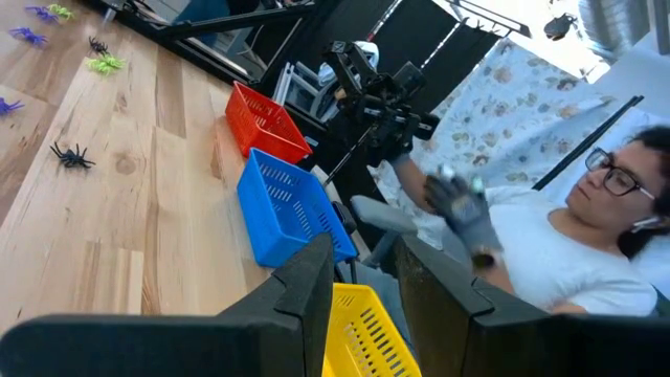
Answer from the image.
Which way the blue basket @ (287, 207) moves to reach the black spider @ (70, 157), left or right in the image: left.
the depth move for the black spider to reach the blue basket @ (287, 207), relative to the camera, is farther
